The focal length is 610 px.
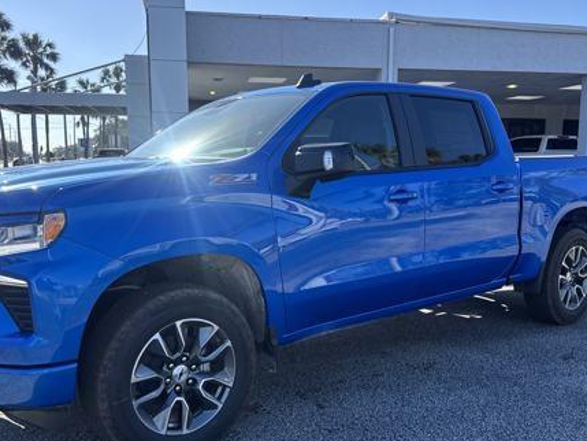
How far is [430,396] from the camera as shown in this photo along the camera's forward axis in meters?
3.92

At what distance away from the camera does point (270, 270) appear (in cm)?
339

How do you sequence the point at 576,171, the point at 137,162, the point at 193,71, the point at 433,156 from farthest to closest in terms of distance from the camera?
the point at 193,71 > the point at 576,171 > the point at 433,156 > the point at 137,162

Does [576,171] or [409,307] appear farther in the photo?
[576,171]

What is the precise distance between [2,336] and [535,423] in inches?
115

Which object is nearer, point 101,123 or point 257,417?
point 257,417

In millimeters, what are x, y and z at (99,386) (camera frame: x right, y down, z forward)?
(-923, 790, 2843)

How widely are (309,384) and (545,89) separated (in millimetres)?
23528

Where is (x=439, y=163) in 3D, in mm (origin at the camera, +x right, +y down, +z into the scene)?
(1044, -403, 4345)

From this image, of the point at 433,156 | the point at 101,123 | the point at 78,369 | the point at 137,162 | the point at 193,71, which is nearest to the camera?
the point at 78,369

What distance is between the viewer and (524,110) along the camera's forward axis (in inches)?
1280

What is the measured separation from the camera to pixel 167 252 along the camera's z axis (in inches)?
119

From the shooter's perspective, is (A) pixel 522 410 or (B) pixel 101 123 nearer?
(A) pixel 522 410

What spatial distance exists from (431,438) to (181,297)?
1605mm

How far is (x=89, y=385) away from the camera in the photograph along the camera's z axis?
2878 millimetres

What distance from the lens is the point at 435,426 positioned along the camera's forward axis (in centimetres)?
349

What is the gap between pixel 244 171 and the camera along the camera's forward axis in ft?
10.9

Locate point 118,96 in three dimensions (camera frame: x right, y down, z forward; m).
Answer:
(-7.35, -5.18, 25.71)

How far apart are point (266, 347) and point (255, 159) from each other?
3.69 ft

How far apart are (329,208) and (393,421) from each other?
4.35 feet

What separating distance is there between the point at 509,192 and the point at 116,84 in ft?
181

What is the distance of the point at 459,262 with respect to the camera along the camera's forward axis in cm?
442

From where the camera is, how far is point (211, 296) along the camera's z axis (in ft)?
10.4
